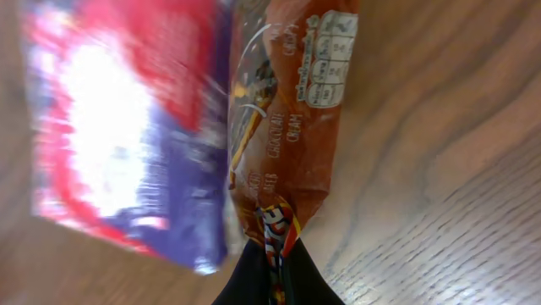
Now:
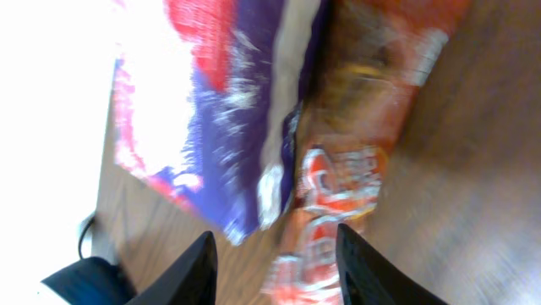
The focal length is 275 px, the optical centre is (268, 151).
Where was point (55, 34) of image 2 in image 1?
out of view
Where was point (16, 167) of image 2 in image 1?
out of view
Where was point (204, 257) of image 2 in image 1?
on the gripper
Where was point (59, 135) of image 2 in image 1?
out of view
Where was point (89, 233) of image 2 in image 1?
out of view
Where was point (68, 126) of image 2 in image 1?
out of view
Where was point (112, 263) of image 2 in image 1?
out of view
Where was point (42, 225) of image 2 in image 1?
out of view
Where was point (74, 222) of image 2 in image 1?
out of view
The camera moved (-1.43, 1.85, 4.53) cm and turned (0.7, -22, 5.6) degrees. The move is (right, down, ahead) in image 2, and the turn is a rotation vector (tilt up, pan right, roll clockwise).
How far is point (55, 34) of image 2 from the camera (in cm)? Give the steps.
In image 1: out of view, so can't triangulate
Depth by eye ≈ 23.4 cm
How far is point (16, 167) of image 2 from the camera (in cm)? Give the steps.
In image 1: out of view, so can't triangulate
Depth by eye ≈ 29.0 cm
